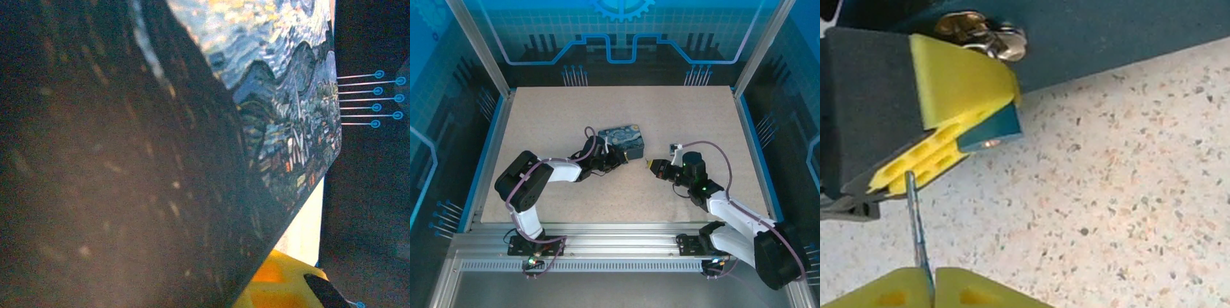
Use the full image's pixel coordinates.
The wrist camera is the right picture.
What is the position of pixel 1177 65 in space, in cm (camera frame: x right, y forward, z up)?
(5.9, 23.5, 3.6)

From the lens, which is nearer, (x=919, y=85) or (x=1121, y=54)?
(x=919, y=85)

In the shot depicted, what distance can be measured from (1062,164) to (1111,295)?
59 mm

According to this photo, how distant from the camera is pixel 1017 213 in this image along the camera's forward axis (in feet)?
0.910

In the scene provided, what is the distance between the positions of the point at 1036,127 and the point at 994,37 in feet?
0.262

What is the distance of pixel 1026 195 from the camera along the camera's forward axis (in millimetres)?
276

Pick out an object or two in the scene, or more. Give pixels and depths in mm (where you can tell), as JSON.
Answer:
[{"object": "key", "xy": [917, 220]}, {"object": "small silvery padlock", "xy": [988, 35], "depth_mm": 206}]

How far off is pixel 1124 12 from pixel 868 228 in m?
0.234

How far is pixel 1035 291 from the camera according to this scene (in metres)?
0.262

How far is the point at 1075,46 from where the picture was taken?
8.64 inches

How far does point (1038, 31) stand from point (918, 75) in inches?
1.93

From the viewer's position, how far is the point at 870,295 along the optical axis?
8.1cm

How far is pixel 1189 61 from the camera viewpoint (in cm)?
23.2

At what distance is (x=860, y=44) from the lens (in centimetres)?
19.4

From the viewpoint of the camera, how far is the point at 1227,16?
0.196 metres

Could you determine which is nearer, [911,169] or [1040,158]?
[911,169]

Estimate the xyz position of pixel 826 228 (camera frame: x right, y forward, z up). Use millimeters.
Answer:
(-142, 400, -54)

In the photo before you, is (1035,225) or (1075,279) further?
(1035,225)
